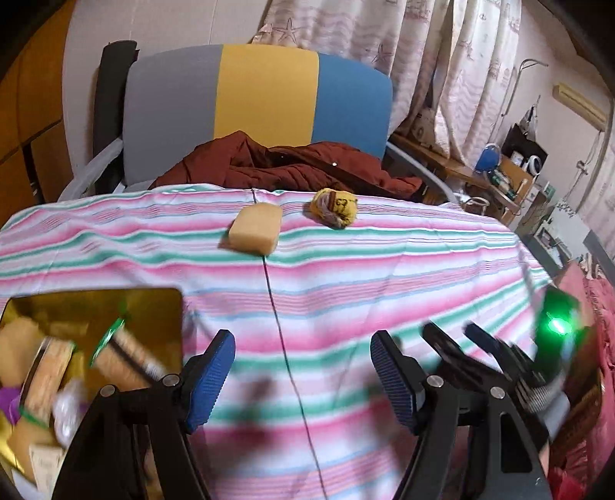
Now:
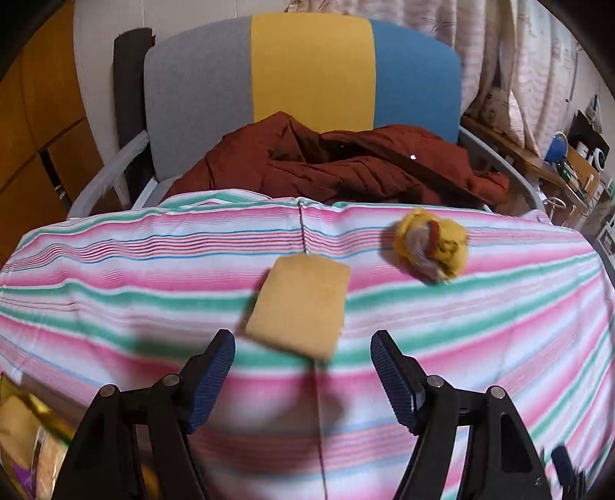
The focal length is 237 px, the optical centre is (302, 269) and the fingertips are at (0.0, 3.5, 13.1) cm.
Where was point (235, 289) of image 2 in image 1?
[215, 228]
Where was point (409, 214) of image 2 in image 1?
[320, 191]
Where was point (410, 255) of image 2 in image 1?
[319, 211]
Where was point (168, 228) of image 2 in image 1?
[165, 201]
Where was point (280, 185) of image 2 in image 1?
[237, 182]
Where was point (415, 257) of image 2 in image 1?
[322, 211]
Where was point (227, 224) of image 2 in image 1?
[207, 198]
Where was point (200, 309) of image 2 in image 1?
[194, 238]
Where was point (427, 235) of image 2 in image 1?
[328, 197]
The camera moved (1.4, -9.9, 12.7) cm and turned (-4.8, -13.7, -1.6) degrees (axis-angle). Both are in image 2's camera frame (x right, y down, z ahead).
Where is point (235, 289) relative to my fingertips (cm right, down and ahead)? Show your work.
In image 1: (215, 228)
Lens distortion: small
Without the rotation = (215, 228) rotated by (4.8, 13.7, 1.6) degrees = (276, 208)
Parallax in y = 208 - 289 = -81 px
Pixels from centre = 208 - 269 = -61 px
Depth = (focal length * move down - pixels from centre * move ahead) / parallax = (237 * (-9.9) - (-61) * 12.7) / (-81) = (-2346.3 - (-774.7)) / (-81) = -1571.6 / (-81) = 19.4 cm
Right of the camera: about -5.7 cm
Down from the camera: about 1.7 cm
Offset = (right, down, depth) - fingertips = (-5.7, 1.7, 19.4) - (0.0, 3.5, 13.1) = (-5.7, -1.8, 6.3) cm
Between the fingers? no
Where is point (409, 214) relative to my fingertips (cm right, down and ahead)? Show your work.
In image 1: (320, 191)
Lens distortion: small
Without the rotation = (320, 191) rotated by (4.8, 13.7, 1.6) degrees = (384, 165)
Parallax in y = 165 - 214 = -49 px
Pixels from centre = 165 - 269 = -104 px
Depth = (focal length * move down - pixels from centre * move ahead) / parallax = (237 * (-9.9) - (-104) * 12.7) / (-49) = (-2346.3 - (-1320.8)) / (-49) = -1025.5 / (-49) = 20.9 cm
Right of the camera: about 10.4 cm
Down from the camera: about -5.3 cm
Offset = (right, down, depth) - fingertips = (10.4, -5.3, 20.9) - (0.0, 3.5, 13.1) = (10.4, -8.8, 7.8) cm
Between the fingers? no
